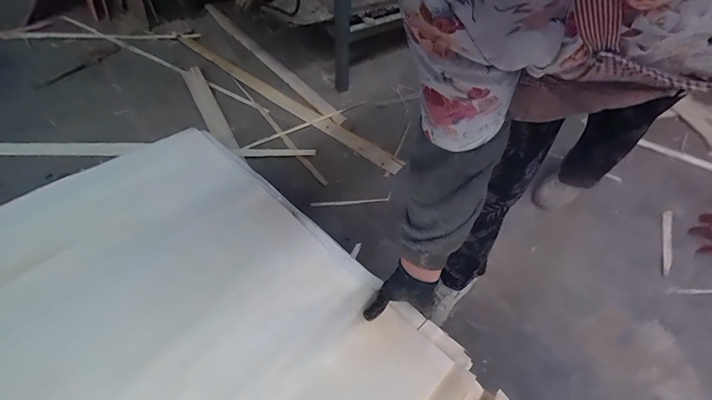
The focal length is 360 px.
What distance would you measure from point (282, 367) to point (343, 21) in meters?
1.133

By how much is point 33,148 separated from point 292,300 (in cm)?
112.0

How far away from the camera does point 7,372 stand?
1.783ft

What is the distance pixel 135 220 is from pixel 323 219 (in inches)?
19.12

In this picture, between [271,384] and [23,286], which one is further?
[23,286]

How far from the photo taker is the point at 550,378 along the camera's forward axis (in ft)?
2.617

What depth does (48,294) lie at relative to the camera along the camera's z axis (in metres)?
0.592

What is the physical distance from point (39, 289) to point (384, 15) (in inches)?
51.52

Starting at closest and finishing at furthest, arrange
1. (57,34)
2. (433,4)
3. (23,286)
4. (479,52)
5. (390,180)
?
(433,4)
(479,52)
(23,286)
(390,180)
(57,34)

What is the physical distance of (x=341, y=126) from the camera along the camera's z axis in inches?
50.80

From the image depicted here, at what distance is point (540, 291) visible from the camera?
93.4cm

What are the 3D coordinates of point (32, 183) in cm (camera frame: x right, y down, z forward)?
(-106.3, -5.4, 116.7)

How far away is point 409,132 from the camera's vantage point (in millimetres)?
1273

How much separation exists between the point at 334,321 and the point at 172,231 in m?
0.378

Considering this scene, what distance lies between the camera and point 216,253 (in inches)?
29.19

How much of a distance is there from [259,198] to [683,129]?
1.559m

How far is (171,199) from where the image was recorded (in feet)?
2.471

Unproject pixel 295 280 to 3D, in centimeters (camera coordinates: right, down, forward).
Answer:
(-12.8, 17.1, 75.2)

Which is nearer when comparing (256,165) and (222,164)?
(222,164)

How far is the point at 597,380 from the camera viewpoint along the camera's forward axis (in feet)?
2.618

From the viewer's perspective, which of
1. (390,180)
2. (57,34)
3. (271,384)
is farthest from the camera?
(57,34)

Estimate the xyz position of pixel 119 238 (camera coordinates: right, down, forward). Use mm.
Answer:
(-444, 73, 666)

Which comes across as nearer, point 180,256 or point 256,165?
point 180,256
